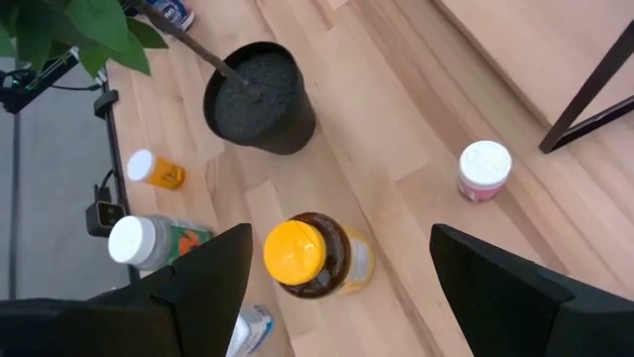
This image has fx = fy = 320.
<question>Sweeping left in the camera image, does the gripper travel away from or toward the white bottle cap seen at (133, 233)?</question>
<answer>toward</answer>
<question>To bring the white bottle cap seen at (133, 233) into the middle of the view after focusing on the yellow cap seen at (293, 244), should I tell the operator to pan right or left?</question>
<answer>left</answer>
